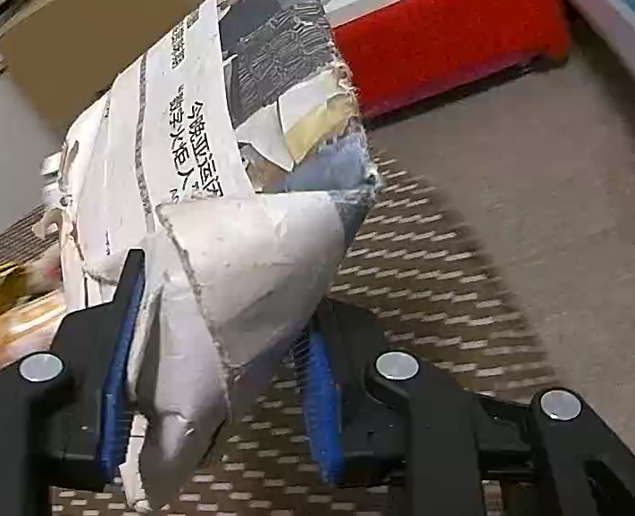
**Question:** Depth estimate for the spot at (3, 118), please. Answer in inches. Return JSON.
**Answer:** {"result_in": 41.1}

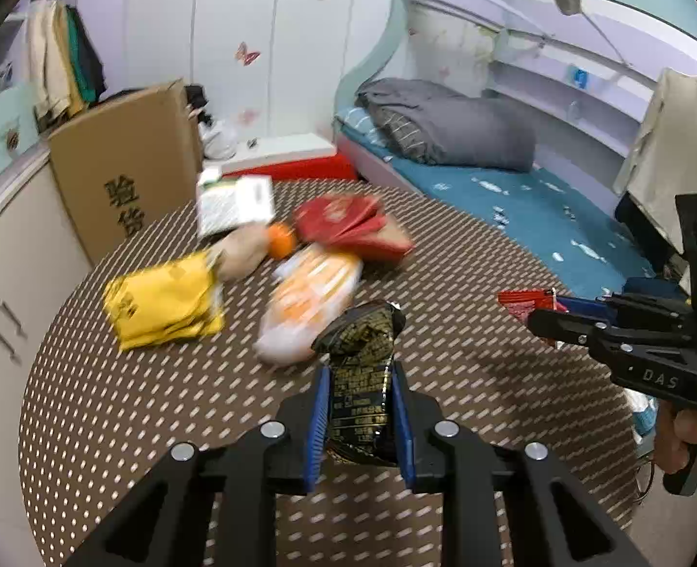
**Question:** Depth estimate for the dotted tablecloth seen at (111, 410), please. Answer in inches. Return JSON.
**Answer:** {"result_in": 5.8}

